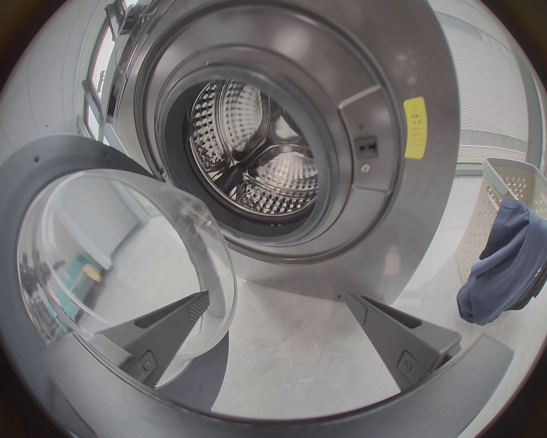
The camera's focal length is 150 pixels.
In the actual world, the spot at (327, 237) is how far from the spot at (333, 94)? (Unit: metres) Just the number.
0.197
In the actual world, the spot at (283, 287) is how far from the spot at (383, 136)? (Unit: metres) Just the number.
0.499
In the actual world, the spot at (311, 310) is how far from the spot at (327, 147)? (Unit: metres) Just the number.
0.491
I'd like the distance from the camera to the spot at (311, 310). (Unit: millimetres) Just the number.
439
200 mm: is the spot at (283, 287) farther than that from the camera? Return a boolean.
True
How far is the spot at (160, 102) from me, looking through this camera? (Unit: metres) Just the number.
0.135
